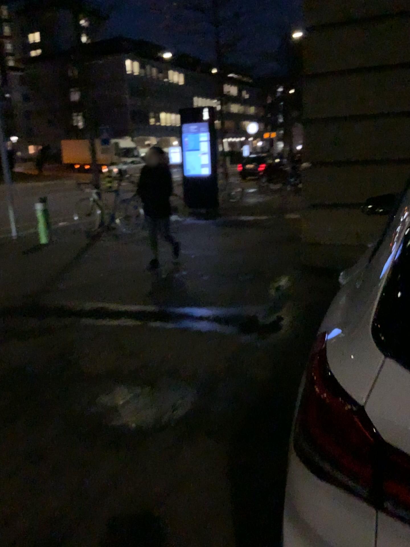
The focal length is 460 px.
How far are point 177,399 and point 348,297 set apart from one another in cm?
188

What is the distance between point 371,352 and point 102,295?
424cm

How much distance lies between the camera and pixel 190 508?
6.33 feet

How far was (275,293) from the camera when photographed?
4.78 metres

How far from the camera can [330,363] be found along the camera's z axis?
915mm

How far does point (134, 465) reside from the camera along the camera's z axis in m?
2.21

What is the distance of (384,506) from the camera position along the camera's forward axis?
0.80 meters

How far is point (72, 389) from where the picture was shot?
2.93m

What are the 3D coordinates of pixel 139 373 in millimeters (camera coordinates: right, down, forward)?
(-446, 727, 3129)

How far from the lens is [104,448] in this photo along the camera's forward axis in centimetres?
234

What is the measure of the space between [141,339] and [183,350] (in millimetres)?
410

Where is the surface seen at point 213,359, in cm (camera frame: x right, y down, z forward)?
(7, 67, 336)

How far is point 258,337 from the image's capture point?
375 cm

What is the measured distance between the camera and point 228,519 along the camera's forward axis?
1.87 meters

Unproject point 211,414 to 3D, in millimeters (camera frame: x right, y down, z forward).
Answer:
(42, 845, 2633)
